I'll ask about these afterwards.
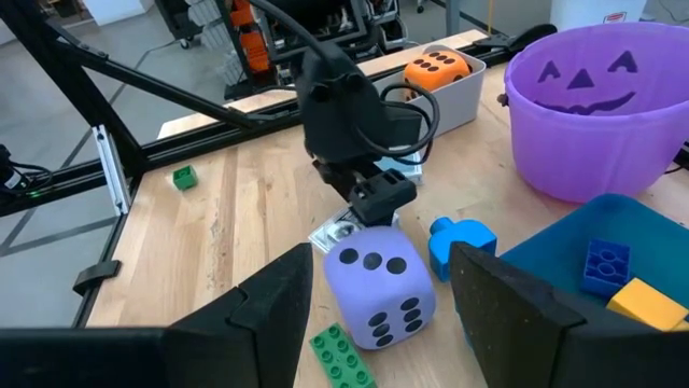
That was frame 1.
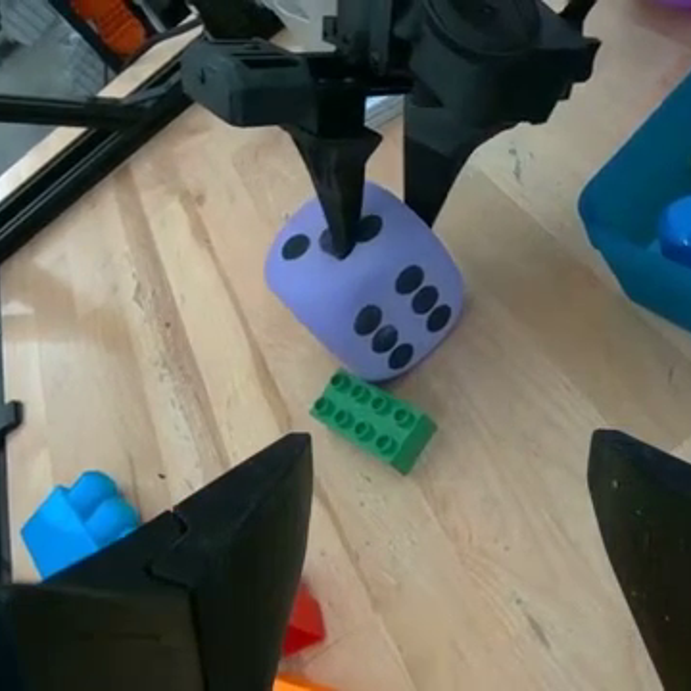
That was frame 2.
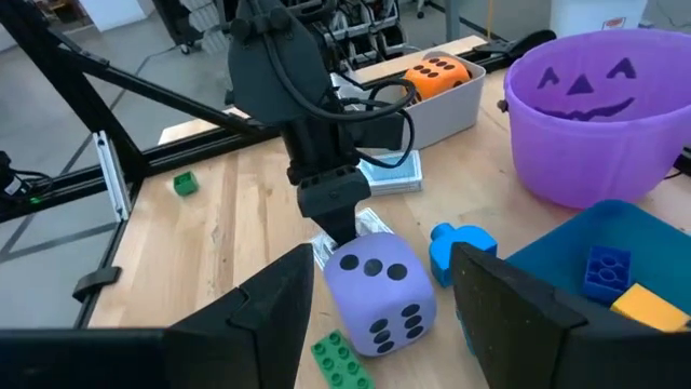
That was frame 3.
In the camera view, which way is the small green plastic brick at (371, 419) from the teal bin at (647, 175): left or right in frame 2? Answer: left
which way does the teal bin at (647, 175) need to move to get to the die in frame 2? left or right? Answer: left
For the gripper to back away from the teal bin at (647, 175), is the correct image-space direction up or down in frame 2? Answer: down
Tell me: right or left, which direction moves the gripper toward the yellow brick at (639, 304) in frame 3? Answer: right
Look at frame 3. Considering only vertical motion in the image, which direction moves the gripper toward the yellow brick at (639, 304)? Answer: down
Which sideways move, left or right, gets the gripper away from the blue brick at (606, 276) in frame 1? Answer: left
